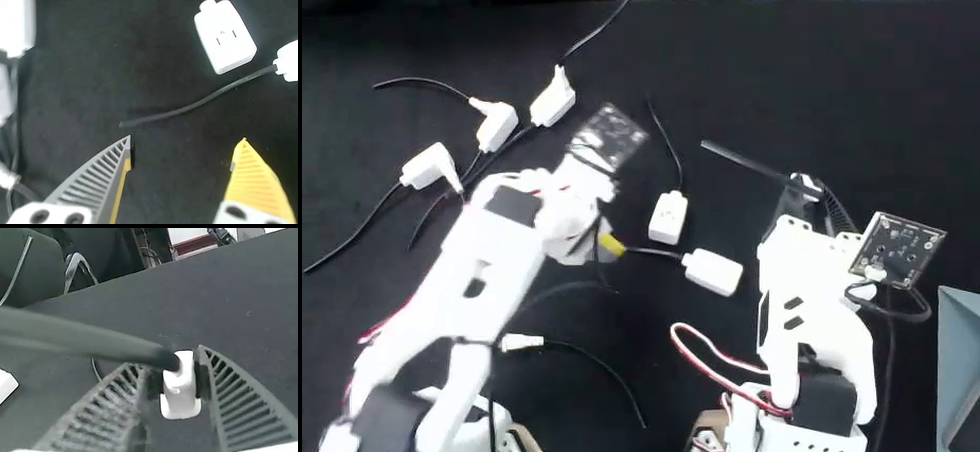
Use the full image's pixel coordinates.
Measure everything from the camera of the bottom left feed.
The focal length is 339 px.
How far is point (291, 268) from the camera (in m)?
0.401
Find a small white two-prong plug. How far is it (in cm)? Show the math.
Pixel: (180, 400)
Edge pixels: (181, 351), (181, 419)
Apparent span = 419 - 351 = 68 px
Physical span ~ 2.5 cm
Distance from the camera = focal length * physical span / apparent span = 339 * 2.5 / 68 = 12.5 cm
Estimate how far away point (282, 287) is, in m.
0.379
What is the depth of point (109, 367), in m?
0.347
